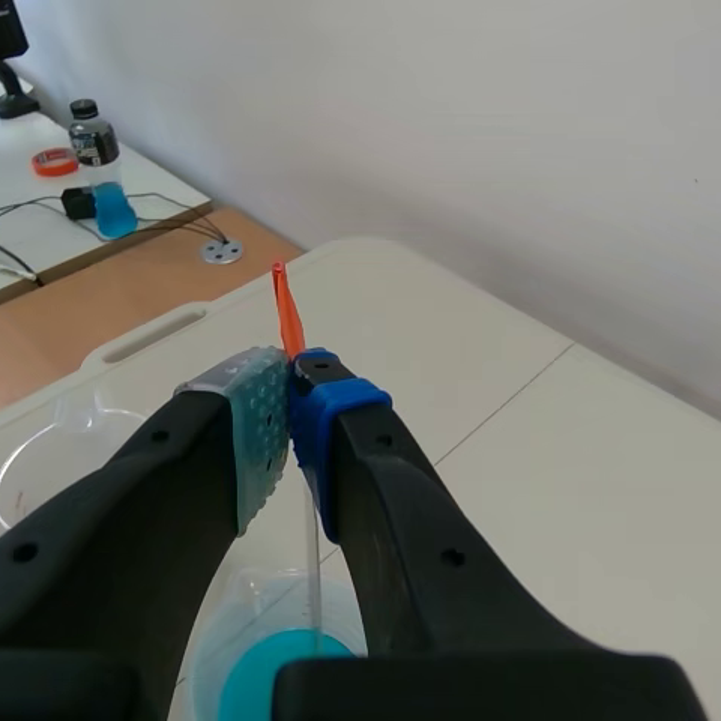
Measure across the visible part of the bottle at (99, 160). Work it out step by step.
Actual size ≈ 22.6 cm
Endpoints: (80, 99), (124, 235)
Apparent size = √((124 - 80)² + (235 - 99)²) = 143 px
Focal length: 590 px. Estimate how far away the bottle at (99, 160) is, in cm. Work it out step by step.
Distance = focal length · actual size / apparent size = 590 · 22.6 / 143 = 93.2 cm
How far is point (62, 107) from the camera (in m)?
1.47
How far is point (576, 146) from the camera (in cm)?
59.1
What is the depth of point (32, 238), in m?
1.02
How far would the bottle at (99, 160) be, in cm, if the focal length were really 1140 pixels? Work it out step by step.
Distance = focal length · actual size / apparent size = 1140 · 22.6 / 143 = 180.2 cm
